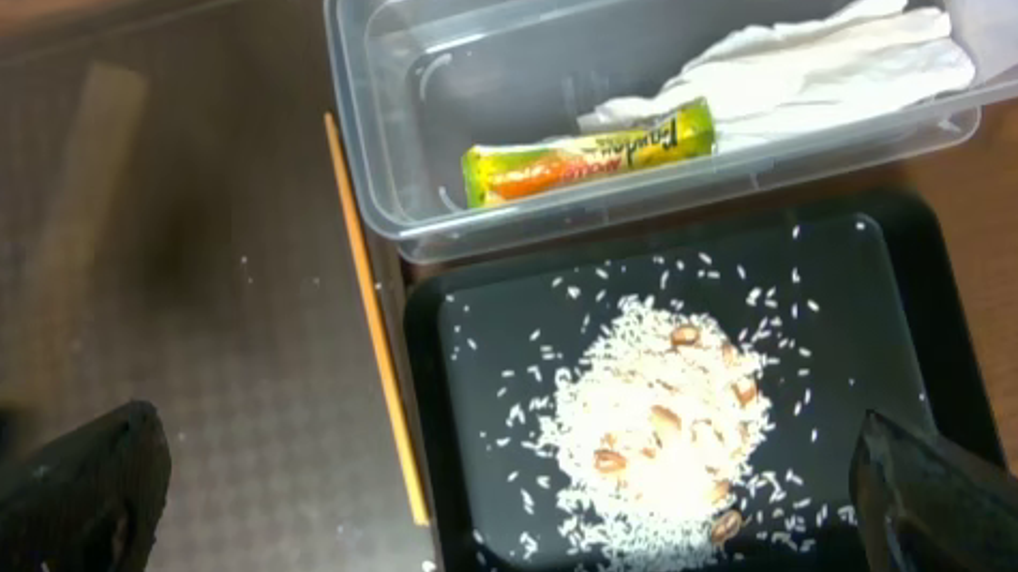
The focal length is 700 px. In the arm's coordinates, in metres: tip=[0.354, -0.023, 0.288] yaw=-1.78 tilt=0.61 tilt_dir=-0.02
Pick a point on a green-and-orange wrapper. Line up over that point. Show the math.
Green-and-orange wrapper: at (509, 172)
Spot straight below the gripper: (573, 365)
Offset right in the image ~ -0.032 m
Offset up in the image ~ 0.102 m
Image right, in the arm's axes = (cos(yaw), sin(yaw)) = (cos(-1.78), sin(-1.78)) = (-0.208, -0.978)
Image up, in the arm's axes = (-sin(yaw), cos(yaw)) = (0.978, -0.208)
Move = offset right * image right + offset up * image up = -0.032 * (-0.208, -0.978) + 0.102 * (0.978, -0.208) = (0.106, 0.010) m
Target = tip + move = (0.354, -0.023) + (0.106, 0.010) = (0.460, -0.013) m
Length of the move = sqrt(0.106**2 + 0.010**2) = 0.106 m
Lined up to begin with (within 0.02 m)? 0.106 >= 0.02, so no
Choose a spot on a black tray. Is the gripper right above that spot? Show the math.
Black tray: at (884, 335)
Spot straight below the gripper: (573, 365)
Offset right in the image ~ 0.162 m
Offset up in the image ~ 0.016 m
Image right, in the arm's axes = (cos(yaw), sin(yaw)) = (cos(-1.78), sin(-1.78)) = (-0.208, -0.978)
Image up, in the arm's axes = (-sin(yaw), cos(yaw)) = (0.978, -0.208)
Move = offset right * image right + offset up * image up = 0.162 * (-0.208, -0.978) + 0.016 * (0.978, -0.208) = (-0.018, -0.162) m
Target = tip + move = (0.354, -0.023) + (-0.018, -0.162) = (0.336, -0.185) m
Length of the move = sqrt((-0.018)**2 + (-0.162)**2) = 0.163 m
Lined up (within 0.02 m)? 0.163 >= 0.02, so no
